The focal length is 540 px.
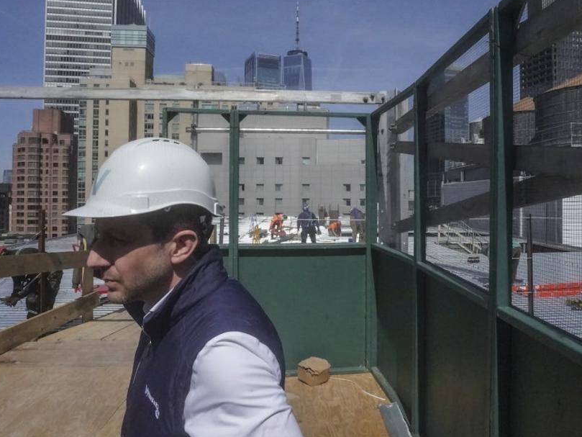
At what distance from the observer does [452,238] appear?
11.9ft

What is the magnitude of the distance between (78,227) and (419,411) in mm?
6774

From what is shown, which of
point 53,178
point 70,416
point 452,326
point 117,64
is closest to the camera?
point 452,326

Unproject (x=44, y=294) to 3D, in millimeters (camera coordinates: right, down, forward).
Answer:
(-3986, 1212, 8966)

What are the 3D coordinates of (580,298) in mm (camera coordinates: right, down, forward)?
(1177, 323, 2174)

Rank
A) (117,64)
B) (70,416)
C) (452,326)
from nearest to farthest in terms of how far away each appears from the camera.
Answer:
1. (452,326)
2. (70,416)
3. (117,64)

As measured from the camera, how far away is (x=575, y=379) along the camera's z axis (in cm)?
199

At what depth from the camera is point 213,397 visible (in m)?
1.19

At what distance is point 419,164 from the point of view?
12.8 ft

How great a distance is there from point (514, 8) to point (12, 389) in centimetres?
550

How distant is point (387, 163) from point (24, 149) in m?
19.9

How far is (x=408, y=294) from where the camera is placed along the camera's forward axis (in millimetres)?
4511

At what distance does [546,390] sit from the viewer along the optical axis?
2217mm

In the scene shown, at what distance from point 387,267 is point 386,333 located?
2.22 feet

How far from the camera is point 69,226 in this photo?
89.1 feet

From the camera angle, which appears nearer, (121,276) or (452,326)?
(121,276)

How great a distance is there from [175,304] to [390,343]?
4.06 m

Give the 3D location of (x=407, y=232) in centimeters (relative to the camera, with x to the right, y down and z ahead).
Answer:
(103, 12, 473)

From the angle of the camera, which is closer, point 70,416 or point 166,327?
point 166,327

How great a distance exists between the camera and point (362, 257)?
236 inches

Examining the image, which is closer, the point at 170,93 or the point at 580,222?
the point at 580,222

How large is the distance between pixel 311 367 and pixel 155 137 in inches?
165

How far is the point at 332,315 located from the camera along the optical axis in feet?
19.7
